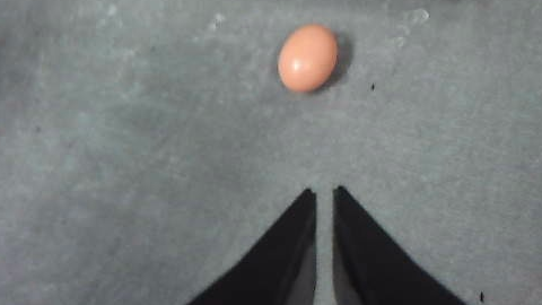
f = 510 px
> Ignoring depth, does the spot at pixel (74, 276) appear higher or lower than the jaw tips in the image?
lower
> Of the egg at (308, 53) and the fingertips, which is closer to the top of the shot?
the egg at (308, 53)
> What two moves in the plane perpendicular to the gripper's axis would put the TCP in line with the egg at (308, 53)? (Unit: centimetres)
left: 1.0 cm / down: 4.8 cm
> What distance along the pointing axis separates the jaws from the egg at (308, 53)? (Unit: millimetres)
263 mm
